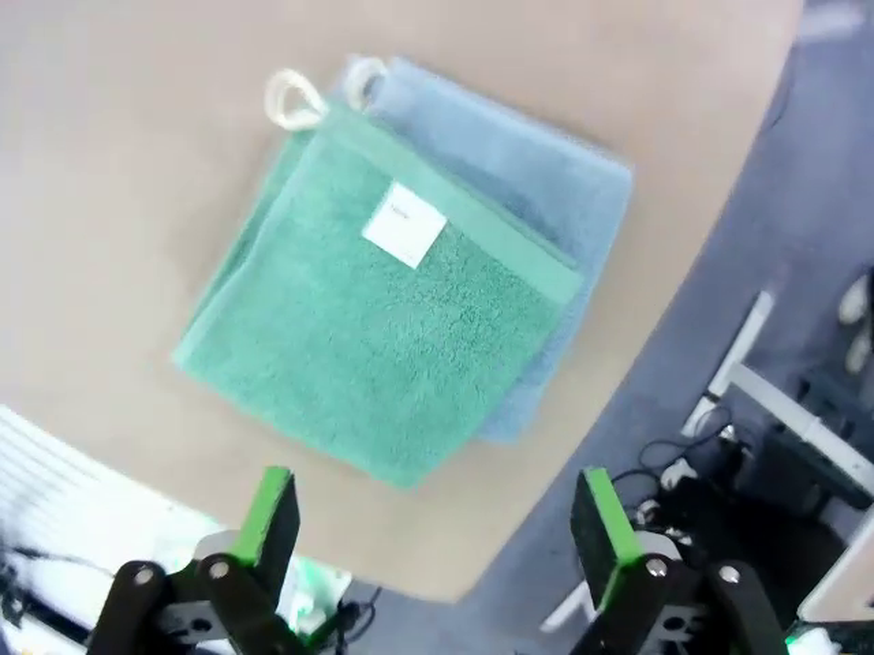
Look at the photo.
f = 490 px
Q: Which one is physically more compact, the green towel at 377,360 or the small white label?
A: small white label
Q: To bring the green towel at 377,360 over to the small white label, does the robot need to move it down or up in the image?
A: up
